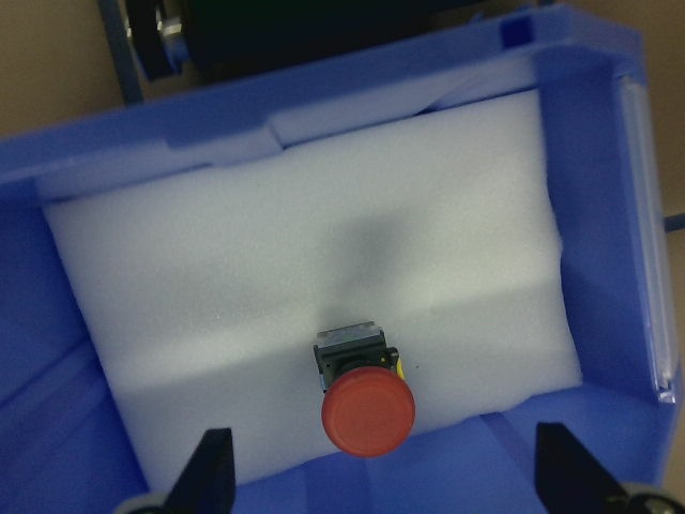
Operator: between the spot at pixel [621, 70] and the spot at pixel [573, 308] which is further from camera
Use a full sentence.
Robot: For the spot at pixel [621, 70] versus the spot at pixel [573, 308], the deeper object is the spot at pixel [573, 308].
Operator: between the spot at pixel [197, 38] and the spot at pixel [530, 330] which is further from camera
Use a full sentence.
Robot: For the spot at pixel [197, 38] versus the spot at pixel [530, 330], the deeper object is the spot at pixel [530, 330].
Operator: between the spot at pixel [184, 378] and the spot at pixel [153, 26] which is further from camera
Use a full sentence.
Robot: For the spot at pixel [184, 378] versus the spot at pixel [153, 26], the deeper object is the spot at pixel [184, 378].
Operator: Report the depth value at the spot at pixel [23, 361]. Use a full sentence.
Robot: Measured from the camera, the spot at pixel [23, 361] is 8.5 inches away.
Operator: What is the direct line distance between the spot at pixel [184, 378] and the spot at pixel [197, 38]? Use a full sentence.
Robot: Measured in 3D, the distance from the spot at pixel [184, 378] to the spot at pixel [197, 38] is 6.7 inches.
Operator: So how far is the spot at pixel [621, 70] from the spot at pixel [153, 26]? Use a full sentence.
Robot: The real-world distance between the spot at pixel [621, 70] and the spot at pixel [153, 26] is approximately 8.1 inches.
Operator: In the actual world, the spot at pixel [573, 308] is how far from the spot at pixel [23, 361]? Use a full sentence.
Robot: The estimated distance from the spot at pixel [23, 361] to the spot at pixel [573, 308] is 11.1 inches.
